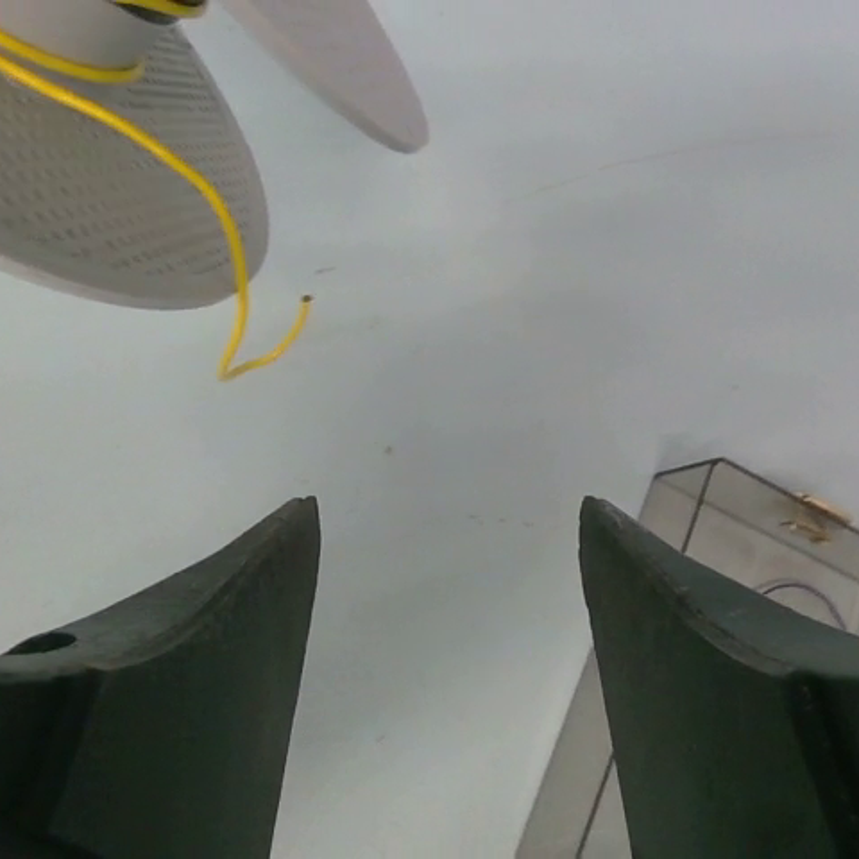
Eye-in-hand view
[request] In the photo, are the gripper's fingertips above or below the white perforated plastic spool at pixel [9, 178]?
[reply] below
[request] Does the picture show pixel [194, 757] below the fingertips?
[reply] yes
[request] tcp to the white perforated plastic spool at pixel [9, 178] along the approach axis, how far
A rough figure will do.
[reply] 0.04 m
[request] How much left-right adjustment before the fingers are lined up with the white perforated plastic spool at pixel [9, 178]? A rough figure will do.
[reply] 0.08 m left
